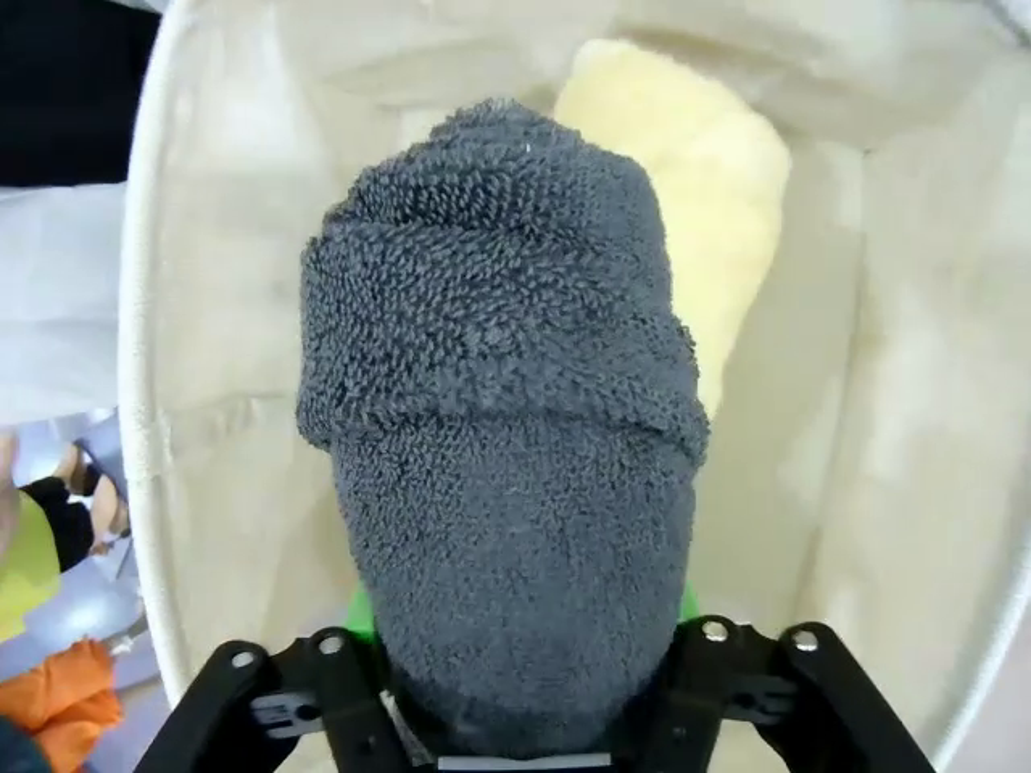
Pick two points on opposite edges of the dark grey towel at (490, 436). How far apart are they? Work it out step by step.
Real span ~ 5.9 cm
Edge pixels: (336, 474), (694, 387)
Span in the image = sqrt((694 - 336)**2 + (474 - 387)**2) = 368 px
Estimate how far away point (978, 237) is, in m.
0.13
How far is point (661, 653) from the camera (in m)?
0.09
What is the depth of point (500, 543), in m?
0.09
